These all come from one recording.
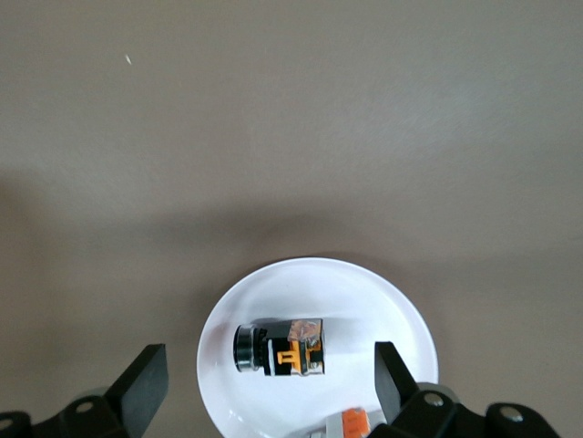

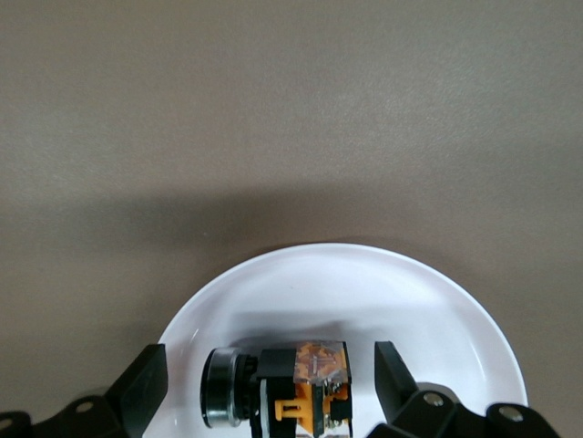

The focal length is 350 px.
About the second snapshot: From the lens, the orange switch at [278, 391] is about 15.0 centimetres away.
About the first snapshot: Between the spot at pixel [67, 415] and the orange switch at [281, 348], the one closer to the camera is the spot at pixel [67, 415].
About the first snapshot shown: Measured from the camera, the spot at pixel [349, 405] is 28.7 centimetres away.
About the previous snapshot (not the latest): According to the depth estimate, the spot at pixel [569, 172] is 25.2 centimetres from the camera.
